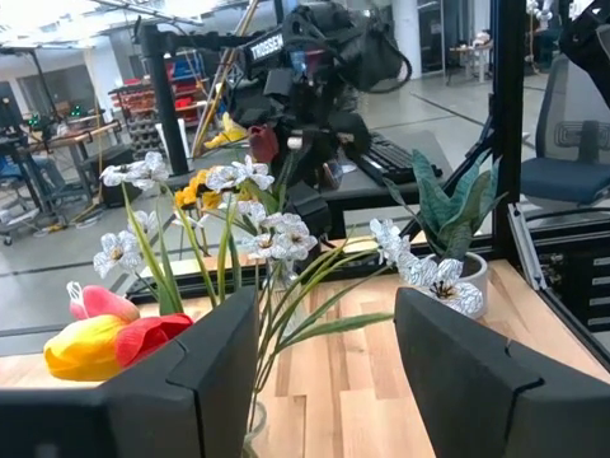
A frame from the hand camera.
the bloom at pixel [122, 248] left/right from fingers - Left: 5 in
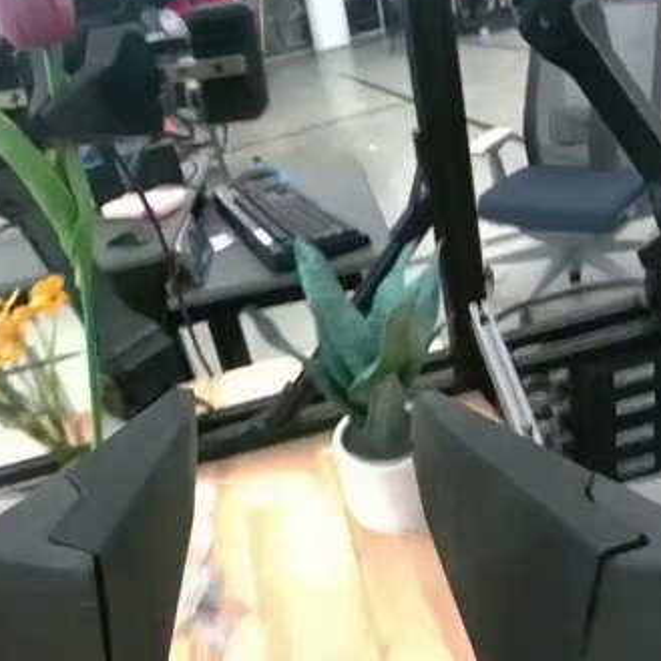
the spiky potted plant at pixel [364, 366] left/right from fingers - Right: 3 in
